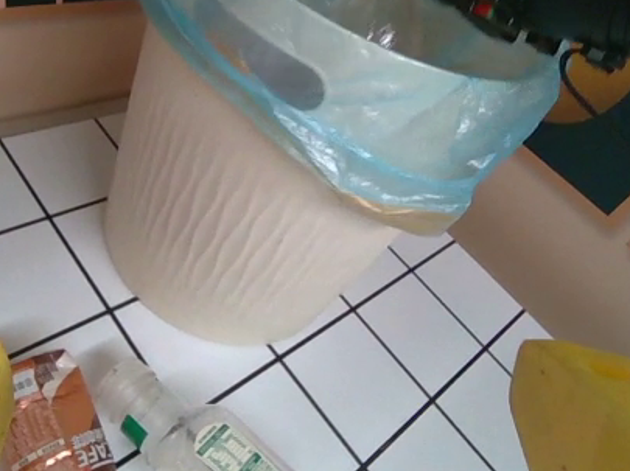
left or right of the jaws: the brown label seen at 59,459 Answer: left
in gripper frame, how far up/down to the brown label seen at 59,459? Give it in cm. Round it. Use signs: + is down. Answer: 23
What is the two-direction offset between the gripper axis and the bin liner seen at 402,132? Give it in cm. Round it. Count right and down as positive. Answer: 7, 6
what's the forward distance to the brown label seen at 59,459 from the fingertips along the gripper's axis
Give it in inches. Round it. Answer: 6
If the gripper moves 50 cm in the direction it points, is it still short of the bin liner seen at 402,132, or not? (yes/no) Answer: No.
